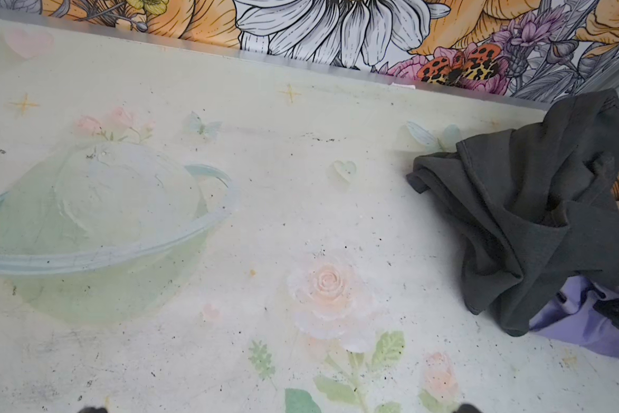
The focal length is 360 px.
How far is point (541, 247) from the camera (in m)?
0.360
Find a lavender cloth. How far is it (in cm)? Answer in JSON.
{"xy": [568, 320], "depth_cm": 42.4}
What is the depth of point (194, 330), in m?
0.341
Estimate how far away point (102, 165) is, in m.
0.390
